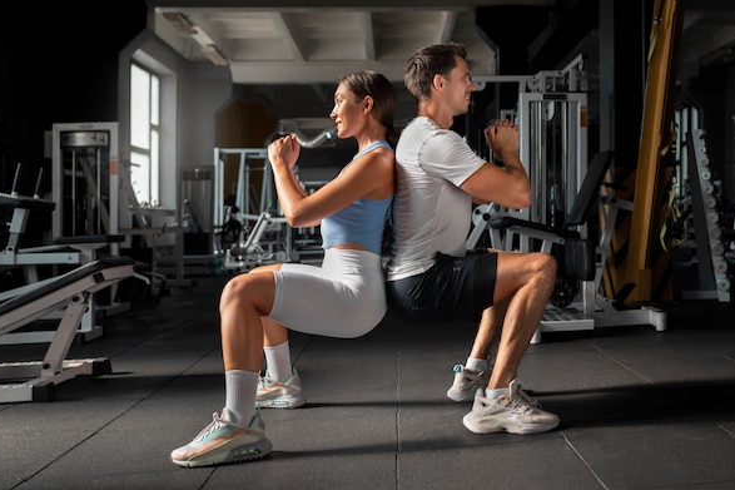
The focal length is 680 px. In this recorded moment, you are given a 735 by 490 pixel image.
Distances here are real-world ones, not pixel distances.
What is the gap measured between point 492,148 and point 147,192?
32.1 ft

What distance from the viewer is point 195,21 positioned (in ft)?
31.6

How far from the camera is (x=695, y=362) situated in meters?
2.73

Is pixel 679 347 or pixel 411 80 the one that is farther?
pixel 679 347

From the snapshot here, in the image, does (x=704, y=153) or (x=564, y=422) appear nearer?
(x=564, y=422)

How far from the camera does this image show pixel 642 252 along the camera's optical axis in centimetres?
397

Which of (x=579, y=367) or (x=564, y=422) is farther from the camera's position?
(x=579, y=367)

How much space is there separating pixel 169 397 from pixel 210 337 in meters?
1.38

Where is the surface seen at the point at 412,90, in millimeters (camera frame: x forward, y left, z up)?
(1909, -127, 434)

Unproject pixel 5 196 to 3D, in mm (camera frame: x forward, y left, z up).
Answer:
(3578, 1899, 256)

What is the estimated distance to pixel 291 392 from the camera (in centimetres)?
214

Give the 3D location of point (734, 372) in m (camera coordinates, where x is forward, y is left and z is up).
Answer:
(2.52, -1.37, -0.48)

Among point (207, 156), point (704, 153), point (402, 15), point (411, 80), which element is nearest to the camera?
point (411, 80)

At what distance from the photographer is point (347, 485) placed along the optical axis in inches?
58.3

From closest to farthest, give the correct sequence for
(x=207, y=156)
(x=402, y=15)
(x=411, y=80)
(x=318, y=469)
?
(x=318, y=469), (x=411, y=80), (x=402, y=15), (x=207, y=156)

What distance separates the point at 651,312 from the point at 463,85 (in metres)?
2.40

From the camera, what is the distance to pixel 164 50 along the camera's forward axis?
1077 cm

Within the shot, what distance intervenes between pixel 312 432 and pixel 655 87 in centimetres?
296

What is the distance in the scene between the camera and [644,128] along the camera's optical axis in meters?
3.92

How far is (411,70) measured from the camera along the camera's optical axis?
6.15 feet

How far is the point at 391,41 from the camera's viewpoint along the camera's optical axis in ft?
36.7

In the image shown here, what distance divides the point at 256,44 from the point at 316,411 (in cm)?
1029

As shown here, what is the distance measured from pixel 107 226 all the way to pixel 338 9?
12.9 feet
